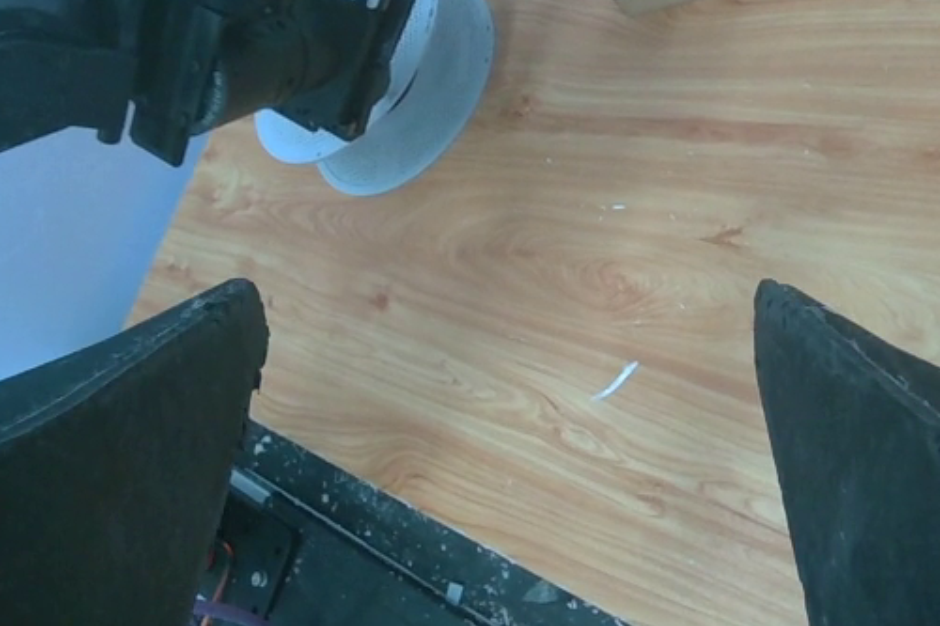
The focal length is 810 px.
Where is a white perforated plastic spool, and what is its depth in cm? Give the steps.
Pixel: (391, 153)
Edges: (359, 195), (486, 4)
Span in the image = sqrt((486 - 359)^2 + (195 - 4)^2) = 229 px
True span: about 18.0 cm
Depth = focal length * true span / span in the image = 810 * 18.0 / 229 = 63.7 cm
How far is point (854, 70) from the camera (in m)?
0.433
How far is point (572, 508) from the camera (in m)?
0.433
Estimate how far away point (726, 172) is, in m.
0.456
